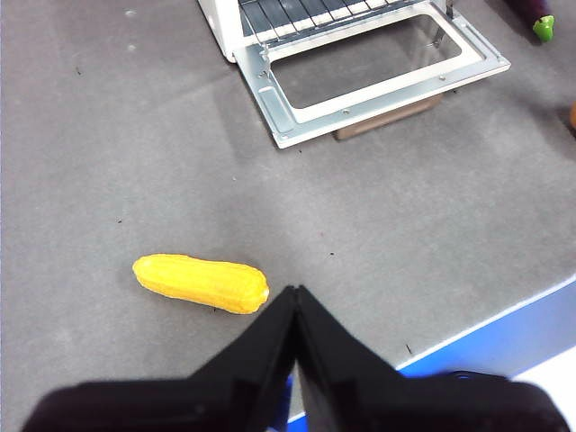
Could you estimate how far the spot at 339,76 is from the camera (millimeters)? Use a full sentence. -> From the lens, the spot at 339,76 is about 538 millimetres away.
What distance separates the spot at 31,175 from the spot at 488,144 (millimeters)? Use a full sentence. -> The actual distance between the spot at 31,175 and the spot at 488,144 is close to 538 millimetres.
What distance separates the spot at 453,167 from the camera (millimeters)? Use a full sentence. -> The depth of the spot at 453,167 is 471 millimetres.
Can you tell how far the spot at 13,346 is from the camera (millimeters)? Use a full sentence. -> The depth of the spot at 13,346 is 399 millimetres.
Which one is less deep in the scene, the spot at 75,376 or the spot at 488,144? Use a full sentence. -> The spot at 75,376 and the spot at 488,144 differ in depth, and the closer of them is the spot at 75,376.
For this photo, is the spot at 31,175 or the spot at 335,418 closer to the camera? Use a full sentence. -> Between the spot at 31,175 and the spot at 335,418, the one more in the foreground is the spot at 335,418.
